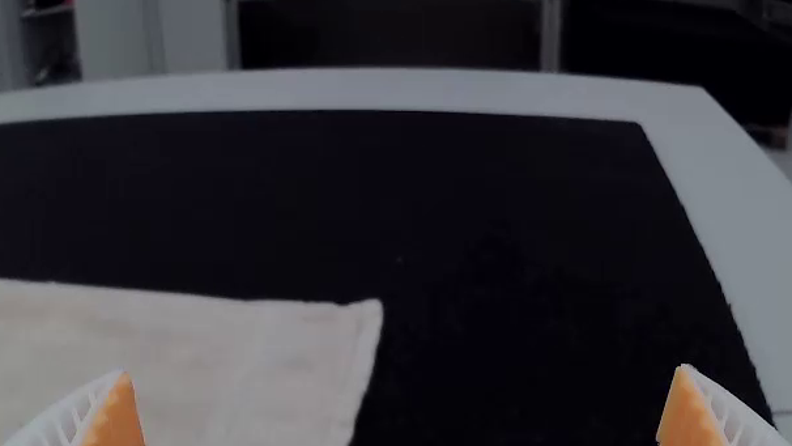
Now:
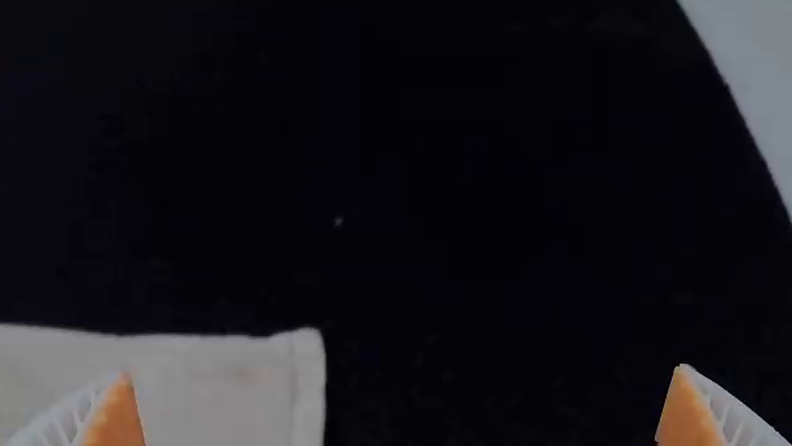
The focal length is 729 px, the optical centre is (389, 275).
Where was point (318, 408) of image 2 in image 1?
[374, 339]
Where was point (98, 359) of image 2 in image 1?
[228, 313]
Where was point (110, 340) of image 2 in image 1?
[237, 306]
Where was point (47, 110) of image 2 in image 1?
[191, 203]
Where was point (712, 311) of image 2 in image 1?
[638, 314]
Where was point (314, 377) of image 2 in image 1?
[373, 326]
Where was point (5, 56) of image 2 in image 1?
[152, 172]
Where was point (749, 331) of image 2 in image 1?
[665, 325]
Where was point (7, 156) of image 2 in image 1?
[159, 222]
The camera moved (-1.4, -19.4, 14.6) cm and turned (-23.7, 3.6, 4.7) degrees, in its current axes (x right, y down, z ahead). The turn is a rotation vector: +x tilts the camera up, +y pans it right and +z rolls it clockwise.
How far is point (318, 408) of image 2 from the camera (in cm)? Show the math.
Same point in image 1: (374, 339)
Lens distortion: small
Without the rotation = (374, 339) rotated by (23.7, -3.6, -4.7) degrees = (318, 32)
Shift in y = 32 − 408 = -376 px
Pixels from centre = 32 − 275 = -243 px
Depth = (focal length × move down − pixels from centre × move ahead) ÷ shift = (729 × (-19.4) − (-243) × 14.6) ÷ (-376) = (-14142.6 − (-3547.8)) ÷ (-376) = -10594.8 ÷ (-376) = 28.2 cm
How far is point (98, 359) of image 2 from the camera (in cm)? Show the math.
Same point in image 1: (228, 313)
Lens distortion: too large to triangulate
Depth by eye ≈ 29.7 cm
